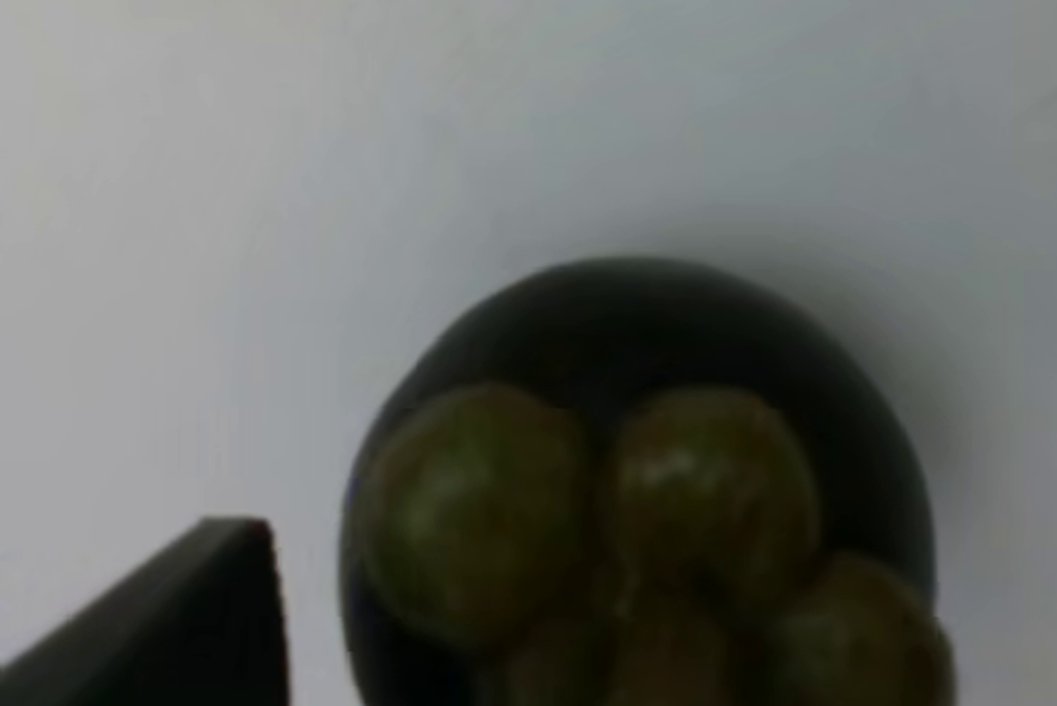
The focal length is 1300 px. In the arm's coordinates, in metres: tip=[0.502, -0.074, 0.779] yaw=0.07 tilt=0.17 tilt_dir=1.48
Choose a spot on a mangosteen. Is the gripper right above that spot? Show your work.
Mangosteen: at (641, 520)
Where the gripper would land: (745, 579)
Error right in the image ≈ -0.010 m
Error up in the image ≈ 0.006 m
Image right, in the arm's axes = (cos(yaw), sin(yaw)) = (cos(0.07), sin(0.07)) = (0.998, 0.070)
Image up, in the arm's axes = (-sin(yaw), cos(yaw)) = (-0.070, 0.998)
Move = error right × image right + error up × image up = -0.010 × (0.998, 0.070) + 0.006 × (-0.070, 0.998) = (-0.010, 0.005) m
New position = tip + move = (0.502, -0.074) + (-0.010, 0.005) = (0.492, -0.069) m
Length of the move = √((-0.010)² + 0.005²) = 0.011 m
Lined up (within 0.02 m)? 0.011 < 0.02, so yes
